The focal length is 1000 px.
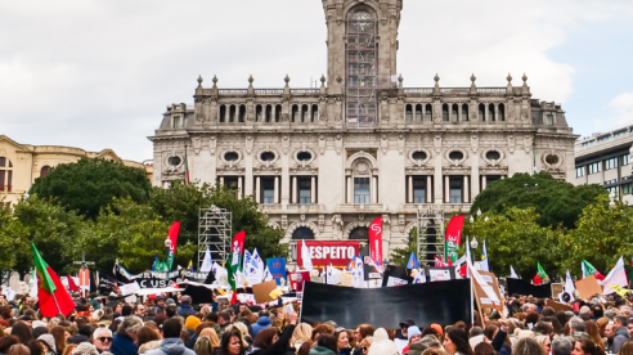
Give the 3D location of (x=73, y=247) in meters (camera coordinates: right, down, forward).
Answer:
(-14.82, 4.27, 61.78)

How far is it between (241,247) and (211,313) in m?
29.0

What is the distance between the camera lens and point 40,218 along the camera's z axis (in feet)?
198

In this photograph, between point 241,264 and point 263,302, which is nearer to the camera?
point 263,302

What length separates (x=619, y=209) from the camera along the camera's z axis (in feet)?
194

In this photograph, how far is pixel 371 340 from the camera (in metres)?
11.3

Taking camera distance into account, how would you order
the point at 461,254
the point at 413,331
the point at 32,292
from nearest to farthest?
the point at 413,331 → the point at 32,292 → the point at 461,254

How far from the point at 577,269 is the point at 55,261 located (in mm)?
31132

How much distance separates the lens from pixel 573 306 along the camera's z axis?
2182 cm

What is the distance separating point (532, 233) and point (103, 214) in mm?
34104

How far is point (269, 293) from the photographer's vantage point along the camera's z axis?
71.5ft

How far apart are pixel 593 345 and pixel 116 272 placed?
26960mm

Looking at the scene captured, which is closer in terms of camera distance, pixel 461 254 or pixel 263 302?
pixel 263 302

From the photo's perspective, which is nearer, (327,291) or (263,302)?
(327,291)

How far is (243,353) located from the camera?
11.0 meters

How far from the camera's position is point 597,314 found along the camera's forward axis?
58.9 feet

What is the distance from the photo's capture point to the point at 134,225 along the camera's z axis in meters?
67.5

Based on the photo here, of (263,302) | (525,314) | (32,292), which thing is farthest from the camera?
(32,292)

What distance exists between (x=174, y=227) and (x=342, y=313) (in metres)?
30.4

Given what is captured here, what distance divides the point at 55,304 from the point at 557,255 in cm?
4971

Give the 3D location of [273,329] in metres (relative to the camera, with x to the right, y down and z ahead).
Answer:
(-0.44, 1.56, 10.34)

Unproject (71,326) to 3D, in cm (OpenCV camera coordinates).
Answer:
(-336, 204, 1393)

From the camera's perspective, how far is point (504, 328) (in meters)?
14.0
